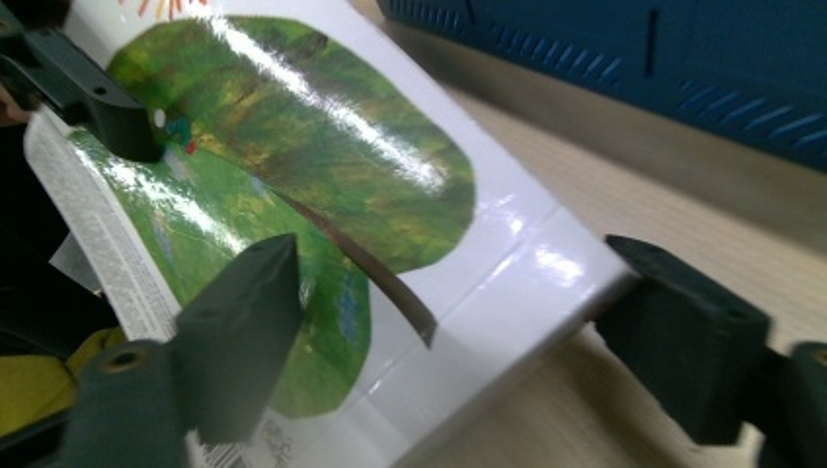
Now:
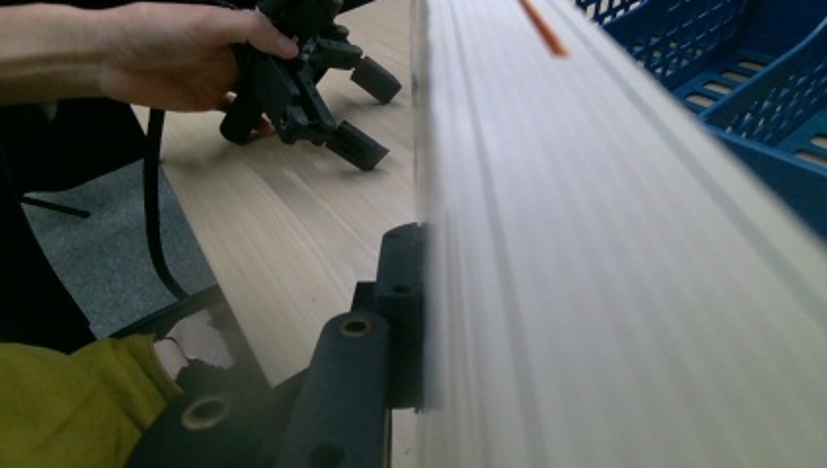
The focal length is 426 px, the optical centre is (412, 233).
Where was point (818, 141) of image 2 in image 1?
out of view
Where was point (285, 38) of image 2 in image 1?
out of view
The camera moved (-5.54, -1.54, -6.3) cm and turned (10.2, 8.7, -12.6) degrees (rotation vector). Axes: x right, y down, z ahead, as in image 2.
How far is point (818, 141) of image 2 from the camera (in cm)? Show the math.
Match in image 1: out of view, so can't triangulate
Depth ≈ 27.8 cm
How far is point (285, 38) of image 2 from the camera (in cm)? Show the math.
Match in image 1: out of view, so can't triangulate
Depth ≈ 27.5 cm
